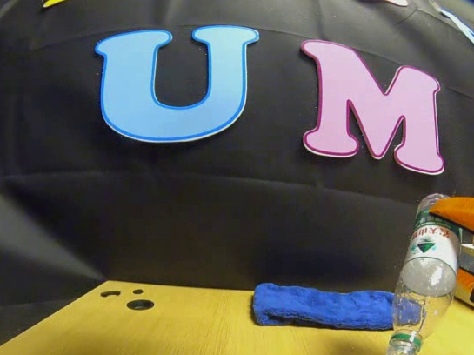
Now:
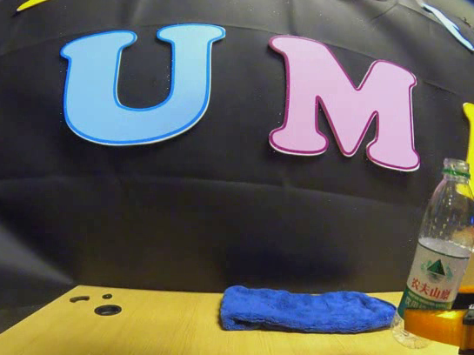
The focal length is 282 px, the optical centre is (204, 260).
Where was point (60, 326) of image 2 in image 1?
[90, 320]
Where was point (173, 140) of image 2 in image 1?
[211, 139]
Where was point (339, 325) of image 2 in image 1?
[368, 322]
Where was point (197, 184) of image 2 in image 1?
[233, 183]
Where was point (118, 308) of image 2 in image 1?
[150, 303]
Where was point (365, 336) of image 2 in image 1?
[393, 332]
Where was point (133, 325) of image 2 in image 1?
[165, 320]
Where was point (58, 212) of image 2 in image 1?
[92, 207]
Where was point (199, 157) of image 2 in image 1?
[236, 155]
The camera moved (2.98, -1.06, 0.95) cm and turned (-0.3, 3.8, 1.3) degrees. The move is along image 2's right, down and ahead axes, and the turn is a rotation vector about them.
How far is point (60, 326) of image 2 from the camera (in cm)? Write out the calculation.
In image 1: (90, 320)
Lens distortion: too large to triangulate
Estimated depth ≈ 44.7 cm
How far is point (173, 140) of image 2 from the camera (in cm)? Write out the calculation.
In image 1: (211, 139)
Lens distortion: too large to triangulate
Estimated depth ≈ 47.4 cm
